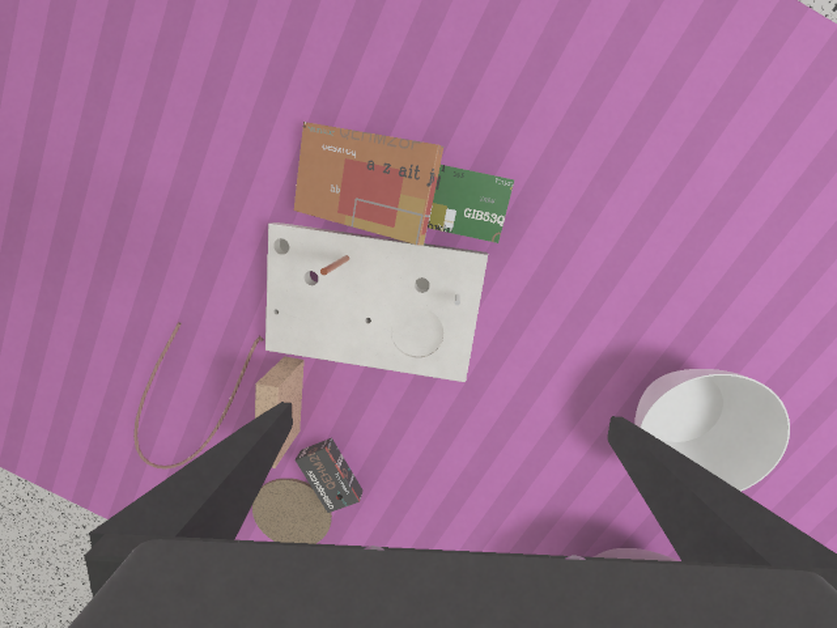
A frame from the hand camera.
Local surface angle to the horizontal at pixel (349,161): 21 deg
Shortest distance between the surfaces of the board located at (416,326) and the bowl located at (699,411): 0.145 m
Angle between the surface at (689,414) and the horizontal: 0 deg
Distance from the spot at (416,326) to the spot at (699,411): 0.267 m
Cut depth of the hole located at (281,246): 0.013 m
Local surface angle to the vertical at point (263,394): 89 deg
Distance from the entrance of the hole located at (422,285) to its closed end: 0.014 m
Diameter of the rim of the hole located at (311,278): 0.013 m
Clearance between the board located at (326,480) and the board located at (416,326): 0.091 m
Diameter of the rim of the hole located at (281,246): 0.014 m
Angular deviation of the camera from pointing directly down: 17 deg
